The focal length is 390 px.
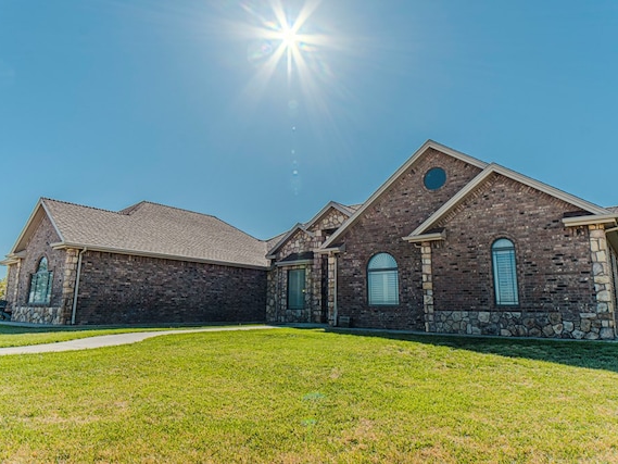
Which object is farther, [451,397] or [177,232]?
[177,232]

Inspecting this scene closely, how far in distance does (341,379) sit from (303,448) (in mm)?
2437

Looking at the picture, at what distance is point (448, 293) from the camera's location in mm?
12252

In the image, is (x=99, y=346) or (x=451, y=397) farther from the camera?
(x=99, y=346)

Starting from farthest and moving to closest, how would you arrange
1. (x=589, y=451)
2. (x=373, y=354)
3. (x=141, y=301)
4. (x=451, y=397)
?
(x=141, y=301) → (x=373, y=354) → (x=451, y=397) → (x=589, y=451)

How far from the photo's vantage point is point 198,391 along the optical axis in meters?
5.00

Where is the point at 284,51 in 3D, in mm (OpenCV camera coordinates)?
(-866, -6272, 13473)

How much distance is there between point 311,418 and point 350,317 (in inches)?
421

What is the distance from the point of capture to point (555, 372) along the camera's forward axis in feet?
20.3

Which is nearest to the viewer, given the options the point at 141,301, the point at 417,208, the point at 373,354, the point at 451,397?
the point at 451,397

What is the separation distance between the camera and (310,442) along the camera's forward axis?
134 inches

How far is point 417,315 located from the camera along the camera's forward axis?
13061 millimetres

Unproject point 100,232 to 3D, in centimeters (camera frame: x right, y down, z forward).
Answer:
(-918, 0, 1703)

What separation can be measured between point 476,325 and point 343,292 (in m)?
4.95

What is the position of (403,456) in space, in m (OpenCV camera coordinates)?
(0.76, 1.81, 3.12)

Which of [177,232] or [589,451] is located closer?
[589,451]

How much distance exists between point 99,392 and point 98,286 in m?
12.5

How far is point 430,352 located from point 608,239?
7.92m

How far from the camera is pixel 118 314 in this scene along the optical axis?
53.8 feet

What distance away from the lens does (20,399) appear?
15.3 ft

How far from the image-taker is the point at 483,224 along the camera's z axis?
1195 centimetres

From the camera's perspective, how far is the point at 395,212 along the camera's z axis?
47.5 ft

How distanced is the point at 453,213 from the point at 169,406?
418 inches
